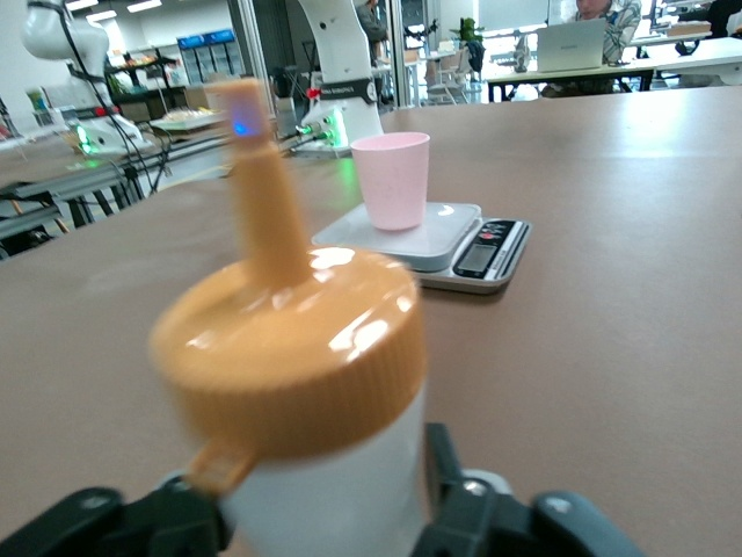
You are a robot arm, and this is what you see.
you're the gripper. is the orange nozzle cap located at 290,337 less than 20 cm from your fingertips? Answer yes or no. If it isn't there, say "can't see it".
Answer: Yes
